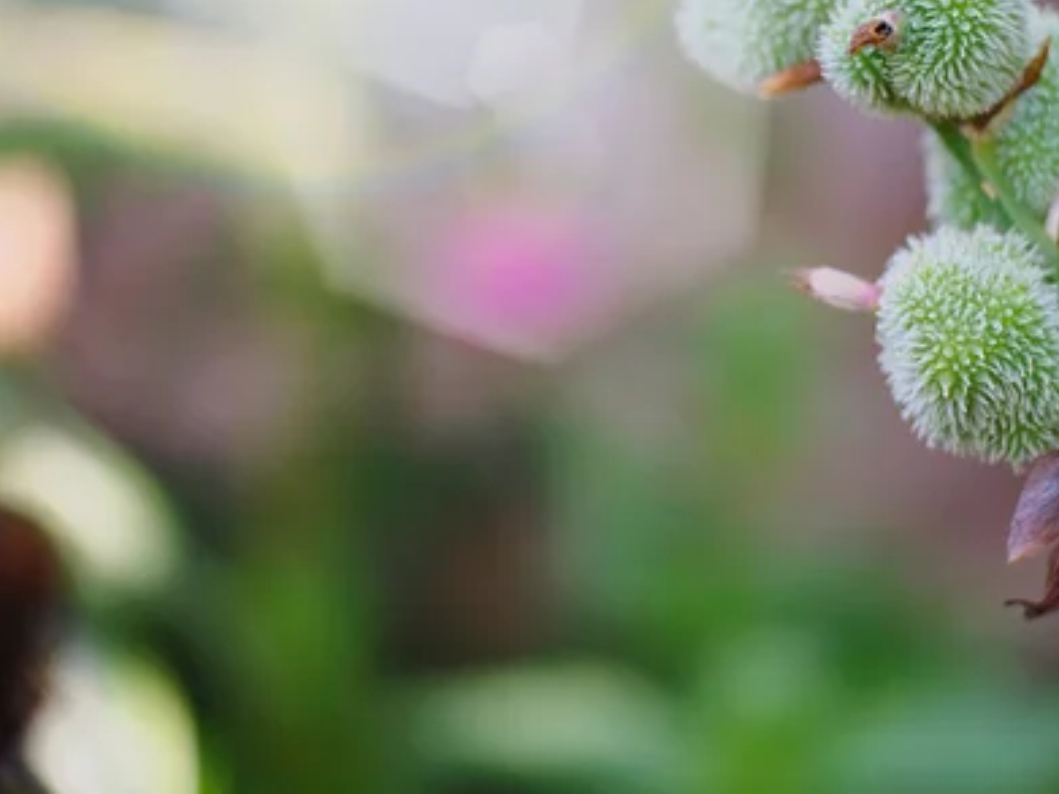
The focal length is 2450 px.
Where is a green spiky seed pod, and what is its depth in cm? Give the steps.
Pixel: (981, 345)
Endpoints: (916, 237), (1041, 453)
Size in pixels = sqrt((1041 - 916)^2 + (453 - 237)^2) = 250 px
Real size: about 2.6 cm
Distance = focal length * real size / size in pixels = 2450 * 2.6 / 250 = 25.5 cm
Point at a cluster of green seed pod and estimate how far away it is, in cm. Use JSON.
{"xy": [938, 74], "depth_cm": 25.8}
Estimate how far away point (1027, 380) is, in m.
0.255
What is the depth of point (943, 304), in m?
0.258
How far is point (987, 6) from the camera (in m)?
0.260
